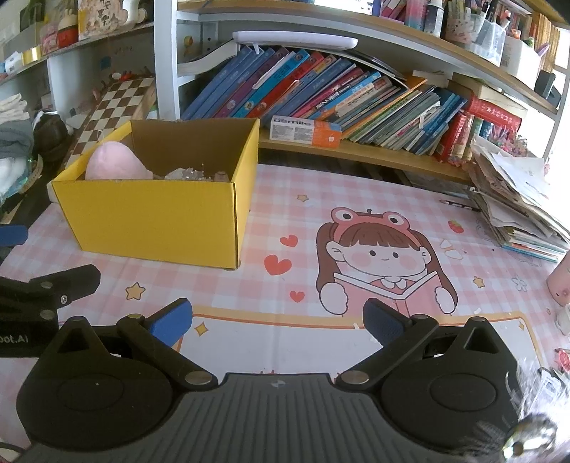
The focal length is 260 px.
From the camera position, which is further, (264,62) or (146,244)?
(264,62)

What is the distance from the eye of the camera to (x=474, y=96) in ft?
1.47

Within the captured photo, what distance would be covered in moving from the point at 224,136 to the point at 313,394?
42.4 centimetres

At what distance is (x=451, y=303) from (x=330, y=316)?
0.18 meters

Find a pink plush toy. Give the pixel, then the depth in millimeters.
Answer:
[114, 162], 279 millimeters

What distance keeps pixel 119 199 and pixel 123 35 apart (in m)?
0.74

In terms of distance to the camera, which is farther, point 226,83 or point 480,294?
point 226,83

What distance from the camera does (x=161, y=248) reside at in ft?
0.98

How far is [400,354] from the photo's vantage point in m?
0.06

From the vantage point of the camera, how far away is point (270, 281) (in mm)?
312

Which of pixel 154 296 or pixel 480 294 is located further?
pixel 480 294

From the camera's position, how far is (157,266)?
0.31 m

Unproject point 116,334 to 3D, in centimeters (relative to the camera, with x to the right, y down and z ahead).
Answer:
(-5.1, 3.1, 7.1)

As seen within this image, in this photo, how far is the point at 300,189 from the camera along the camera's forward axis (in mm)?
467

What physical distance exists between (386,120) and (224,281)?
1.615ft

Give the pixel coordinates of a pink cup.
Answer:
[561, 281]

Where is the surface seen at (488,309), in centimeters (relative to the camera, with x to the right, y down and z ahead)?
(31.6, 10.8, 28.9)

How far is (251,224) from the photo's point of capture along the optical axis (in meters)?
0.39

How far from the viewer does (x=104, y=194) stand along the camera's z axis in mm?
248
